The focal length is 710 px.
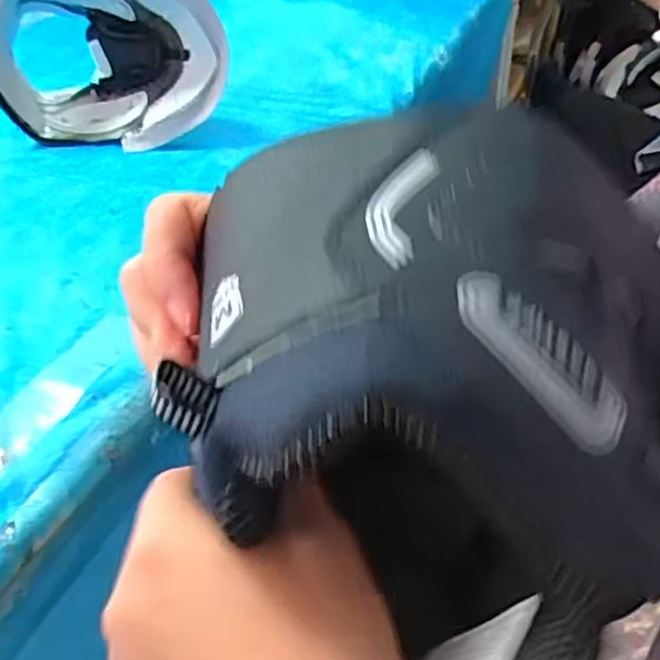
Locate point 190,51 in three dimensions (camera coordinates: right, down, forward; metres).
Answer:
(-0.153, -0.301, 0.787)

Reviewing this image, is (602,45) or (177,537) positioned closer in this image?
(177,537)

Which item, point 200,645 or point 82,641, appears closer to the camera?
point 200,645

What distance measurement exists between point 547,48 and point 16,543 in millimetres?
2109

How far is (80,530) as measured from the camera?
0.422m

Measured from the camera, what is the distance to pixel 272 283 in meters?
0.183

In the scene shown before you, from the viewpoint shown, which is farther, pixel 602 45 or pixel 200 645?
pixel 602 45

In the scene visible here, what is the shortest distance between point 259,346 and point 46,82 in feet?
3.453

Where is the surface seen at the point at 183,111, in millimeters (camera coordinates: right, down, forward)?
(-159, -234, 773)

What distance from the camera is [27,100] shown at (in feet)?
2.690

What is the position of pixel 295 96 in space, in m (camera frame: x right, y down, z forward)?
(-0.046, -0.300, 0.934)

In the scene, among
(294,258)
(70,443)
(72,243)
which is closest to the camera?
(294,258)

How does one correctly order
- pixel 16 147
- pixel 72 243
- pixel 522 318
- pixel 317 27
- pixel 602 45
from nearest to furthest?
pixel 522 318
pixel 72 243
pixel 16 147
pixel 317 27
pixel 602 45

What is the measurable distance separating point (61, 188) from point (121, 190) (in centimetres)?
6.6

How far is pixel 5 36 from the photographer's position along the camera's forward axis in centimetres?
79.0

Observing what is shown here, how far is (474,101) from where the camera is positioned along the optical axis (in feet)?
4.449

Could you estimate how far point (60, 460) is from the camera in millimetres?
421

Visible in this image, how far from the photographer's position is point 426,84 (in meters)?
1.009

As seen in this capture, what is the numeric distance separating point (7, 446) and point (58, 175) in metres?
0.408

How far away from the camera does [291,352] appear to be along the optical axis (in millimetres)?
167

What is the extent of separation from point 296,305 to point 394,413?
0.038 metres

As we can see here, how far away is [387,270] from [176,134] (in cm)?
67.1

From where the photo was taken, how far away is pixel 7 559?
37.4 cm
